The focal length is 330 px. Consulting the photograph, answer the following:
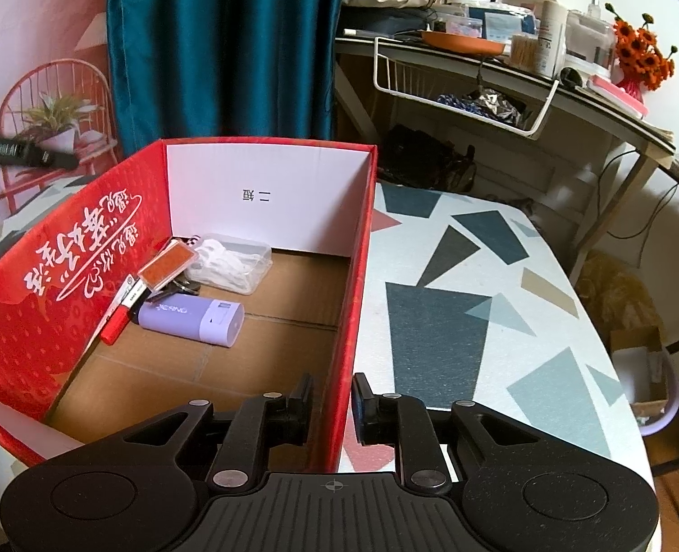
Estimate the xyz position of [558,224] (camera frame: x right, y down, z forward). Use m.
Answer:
(0.741, -0.188, 0.963)

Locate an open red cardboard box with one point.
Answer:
(360, 274)

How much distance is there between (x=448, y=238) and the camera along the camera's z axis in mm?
426

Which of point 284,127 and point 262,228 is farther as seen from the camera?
point 284,127

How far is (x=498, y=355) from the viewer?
0.908ft

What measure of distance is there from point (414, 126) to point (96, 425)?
1218 mm

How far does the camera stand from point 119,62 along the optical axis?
40.3 centimetres

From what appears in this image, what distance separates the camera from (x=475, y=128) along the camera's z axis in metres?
0.99

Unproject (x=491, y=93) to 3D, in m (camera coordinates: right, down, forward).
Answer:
(0.291, -0.352, 0.530)

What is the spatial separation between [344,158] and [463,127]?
927 millimetres

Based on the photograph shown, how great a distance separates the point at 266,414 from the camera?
0.08m

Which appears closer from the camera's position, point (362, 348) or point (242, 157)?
point (362, 348)

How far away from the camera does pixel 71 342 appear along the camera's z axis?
20.0 cm

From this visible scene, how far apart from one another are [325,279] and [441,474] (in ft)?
0.90

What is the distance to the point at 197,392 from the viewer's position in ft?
0.71

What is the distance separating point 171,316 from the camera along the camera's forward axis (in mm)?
247

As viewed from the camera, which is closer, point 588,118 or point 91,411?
point 91,411

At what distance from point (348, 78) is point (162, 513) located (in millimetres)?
903
